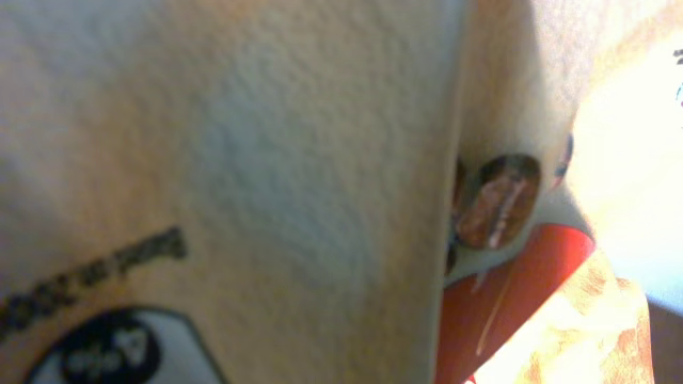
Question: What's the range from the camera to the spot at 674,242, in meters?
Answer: 0.415 meters

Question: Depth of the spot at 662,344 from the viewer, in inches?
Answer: 18.9 inches

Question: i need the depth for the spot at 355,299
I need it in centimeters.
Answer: 6.8 centimeters

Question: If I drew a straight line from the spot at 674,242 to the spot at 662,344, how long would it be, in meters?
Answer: 0.171 meters

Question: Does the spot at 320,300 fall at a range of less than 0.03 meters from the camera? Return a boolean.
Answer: false

